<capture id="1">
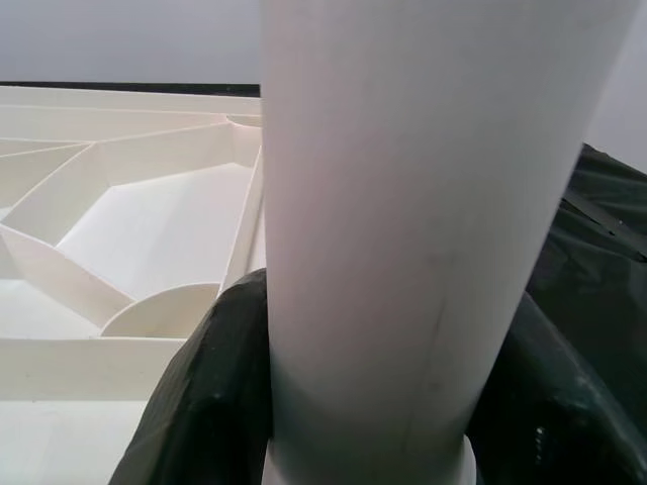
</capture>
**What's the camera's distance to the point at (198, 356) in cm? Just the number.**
5.7

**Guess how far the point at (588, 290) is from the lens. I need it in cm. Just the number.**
22.0

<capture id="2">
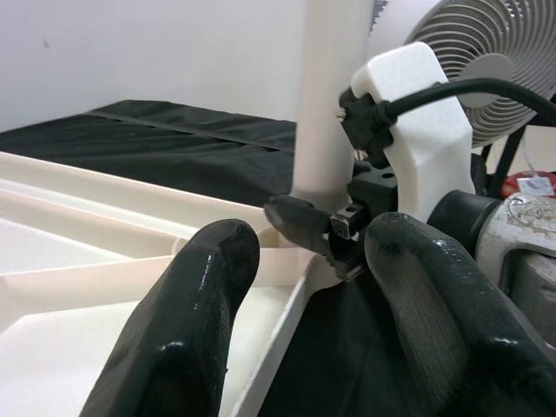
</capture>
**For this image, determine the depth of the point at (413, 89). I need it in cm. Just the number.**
14.5

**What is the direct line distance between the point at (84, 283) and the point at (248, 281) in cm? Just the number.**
15.8

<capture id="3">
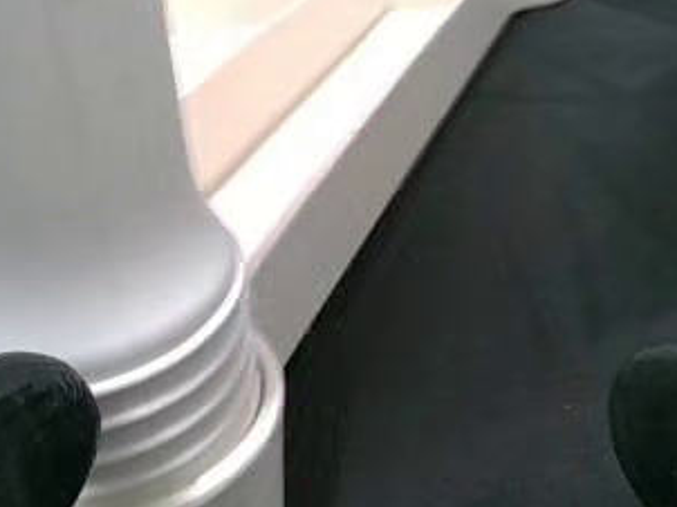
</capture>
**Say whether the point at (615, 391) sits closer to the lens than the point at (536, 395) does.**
Yes

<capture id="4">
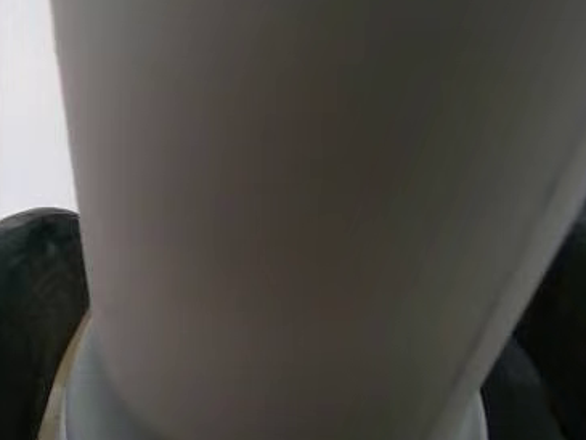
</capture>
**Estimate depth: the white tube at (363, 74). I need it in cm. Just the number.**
4.9

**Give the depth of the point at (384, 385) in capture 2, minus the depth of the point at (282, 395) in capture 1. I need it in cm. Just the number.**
11.6

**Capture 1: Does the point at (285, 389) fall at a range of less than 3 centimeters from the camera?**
No

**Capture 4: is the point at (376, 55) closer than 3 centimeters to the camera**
No

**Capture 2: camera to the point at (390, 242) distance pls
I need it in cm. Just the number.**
8.6

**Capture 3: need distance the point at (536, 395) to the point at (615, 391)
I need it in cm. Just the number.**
7.8

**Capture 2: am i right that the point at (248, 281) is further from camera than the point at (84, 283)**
No

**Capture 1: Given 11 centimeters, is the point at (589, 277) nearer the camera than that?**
No

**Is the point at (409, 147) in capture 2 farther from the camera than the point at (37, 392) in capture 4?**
Yes

